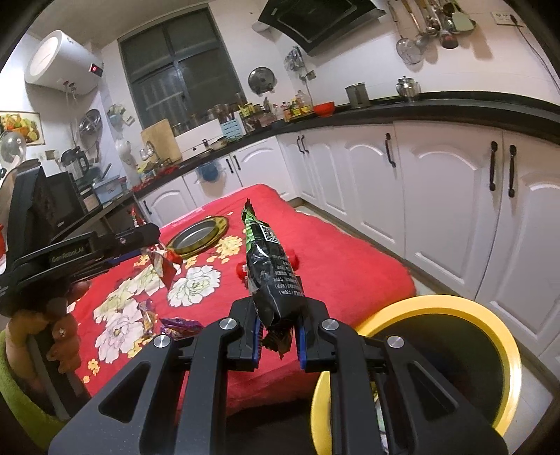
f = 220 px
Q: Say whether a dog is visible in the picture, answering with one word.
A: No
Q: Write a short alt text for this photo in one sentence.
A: A black gripper holds a crumpled wrapper above a table with a red floral cloth in a kitchen.
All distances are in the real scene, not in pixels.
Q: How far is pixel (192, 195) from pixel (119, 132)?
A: 1.19 metres
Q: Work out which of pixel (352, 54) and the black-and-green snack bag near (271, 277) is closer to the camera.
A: the black-and-green snack bag near (271, 277)
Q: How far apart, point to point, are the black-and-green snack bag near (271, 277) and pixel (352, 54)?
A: 1.65 metres
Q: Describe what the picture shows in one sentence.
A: A hand-held black gripper grasps a dark, shiny wrapper in a kitchen with white cabinets, a dark countertop and a red flower-patterned tablecloth, while a hand holds a black device at the left.
